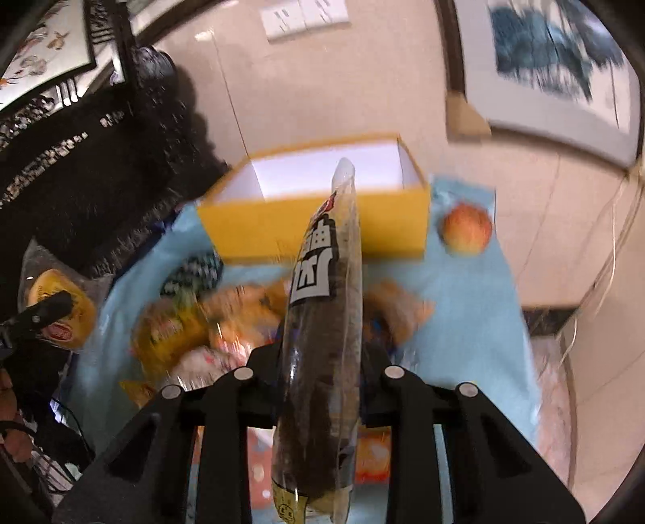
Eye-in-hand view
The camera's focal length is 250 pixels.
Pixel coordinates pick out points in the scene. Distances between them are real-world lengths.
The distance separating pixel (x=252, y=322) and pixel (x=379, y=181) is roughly 393 millimeters.
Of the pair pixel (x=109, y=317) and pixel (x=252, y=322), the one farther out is pixel (x=109, y=317).
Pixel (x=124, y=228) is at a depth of 427 millimeters.
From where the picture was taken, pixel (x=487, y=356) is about 215 millimeters away.
